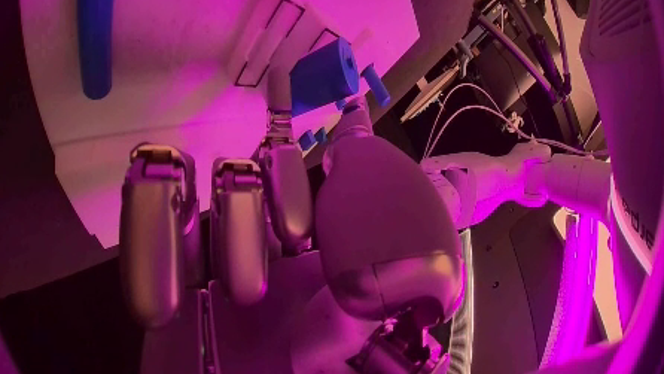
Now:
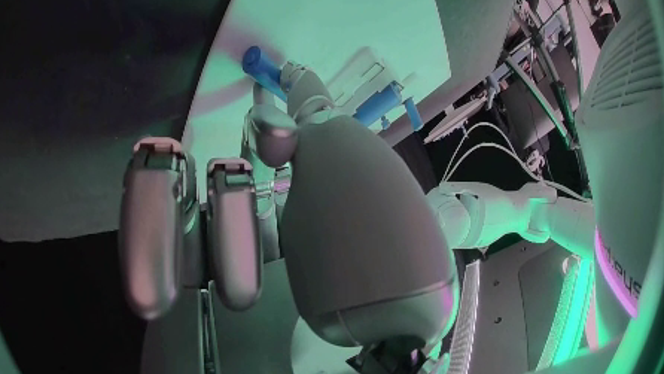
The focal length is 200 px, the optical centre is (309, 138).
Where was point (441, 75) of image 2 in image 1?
[408, 36]
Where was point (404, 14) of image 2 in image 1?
out of view
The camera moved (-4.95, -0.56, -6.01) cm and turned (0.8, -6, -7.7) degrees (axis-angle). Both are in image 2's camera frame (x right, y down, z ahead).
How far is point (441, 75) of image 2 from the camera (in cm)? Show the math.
Same point in image 1: (408, 36)
Lens distortion: too large to triangulate
Estimated depth ~ 28.6 cm
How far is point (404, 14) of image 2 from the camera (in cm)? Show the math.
Same point in image 1: out of view, so can't triangulate
Estimated depth ~ 13.8 cm
